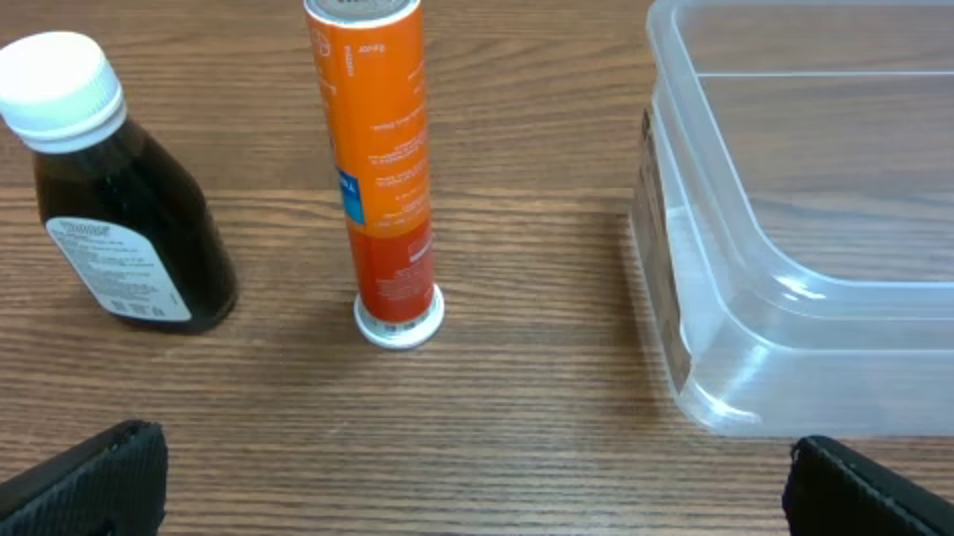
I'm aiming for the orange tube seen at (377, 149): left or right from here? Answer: The answer is left.
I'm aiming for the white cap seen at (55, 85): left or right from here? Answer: The answer is left.
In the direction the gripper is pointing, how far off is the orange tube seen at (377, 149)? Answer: Close to 9.1 cm.
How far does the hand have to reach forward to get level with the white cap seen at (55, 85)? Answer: Approx. 9.6 cm.
